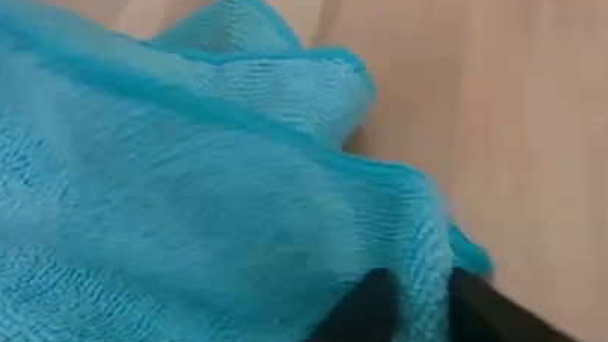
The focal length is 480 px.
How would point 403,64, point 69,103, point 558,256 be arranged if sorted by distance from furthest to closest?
point 403,64
point 69,103
point 558,256

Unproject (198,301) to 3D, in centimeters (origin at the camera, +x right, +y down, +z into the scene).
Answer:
(-2.4, 3.1, 11.6)

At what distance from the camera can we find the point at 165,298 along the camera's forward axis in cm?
11.7

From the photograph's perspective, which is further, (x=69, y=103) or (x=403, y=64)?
(x=403, y=64)

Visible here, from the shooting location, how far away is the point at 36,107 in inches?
5.13

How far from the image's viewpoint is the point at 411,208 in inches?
4.04

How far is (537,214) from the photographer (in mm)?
116

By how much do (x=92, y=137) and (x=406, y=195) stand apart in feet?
0.26

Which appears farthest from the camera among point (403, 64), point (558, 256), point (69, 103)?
point (403, 64)

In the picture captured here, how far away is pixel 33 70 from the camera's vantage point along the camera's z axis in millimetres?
131

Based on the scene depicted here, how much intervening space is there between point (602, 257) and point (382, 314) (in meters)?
0.06

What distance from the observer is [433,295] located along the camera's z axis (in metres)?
0.09

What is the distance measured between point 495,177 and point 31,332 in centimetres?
12.0

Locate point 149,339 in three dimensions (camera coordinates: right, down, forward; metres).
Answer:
(-0.036, 0.039, 0.115)

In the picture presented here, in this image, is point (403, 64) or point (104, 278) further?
point (403, 64)

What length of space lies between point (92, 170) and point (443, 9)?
0.406 ft

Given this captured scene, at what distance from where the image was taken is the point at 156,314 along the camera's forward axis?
4.60 inches

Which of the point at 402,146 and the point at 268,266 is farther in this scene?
the point at 402,146

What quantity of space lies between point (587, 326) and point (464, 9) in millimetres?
114

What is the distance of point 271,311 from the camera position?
0.11 m

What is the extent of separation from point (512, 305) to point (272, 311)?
5.5 centimetres

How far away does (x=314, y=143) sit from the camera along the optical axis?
0.387 ft

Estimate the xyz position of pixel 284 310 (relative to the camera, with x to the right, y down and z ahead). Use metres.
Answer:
(-0.004, 0.032, 0.111)
